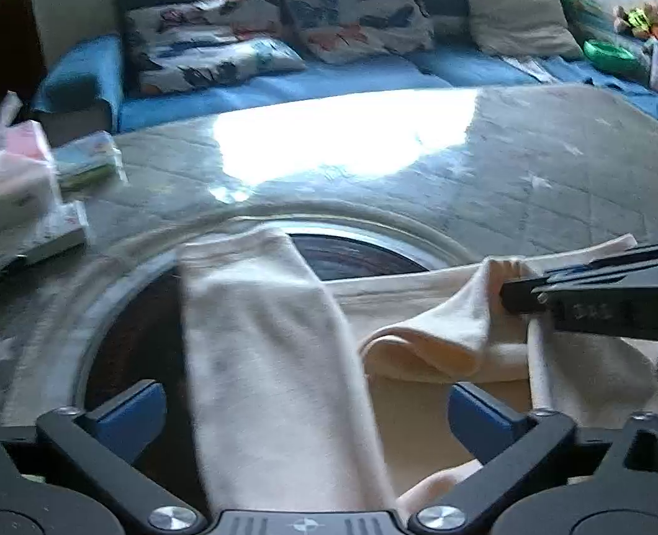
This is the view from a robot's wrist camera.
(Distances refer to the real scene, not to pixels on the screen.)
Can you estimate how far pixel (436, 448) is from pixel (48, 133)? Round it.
127 cm
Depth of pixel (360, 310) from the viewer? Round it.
26 cm
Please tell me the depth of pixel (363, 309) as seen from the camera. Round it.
26 cm
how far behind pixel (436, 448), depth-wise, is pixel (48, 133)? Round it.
87 cm
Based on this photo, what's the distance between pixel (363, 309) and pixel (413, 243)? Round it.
8 cm
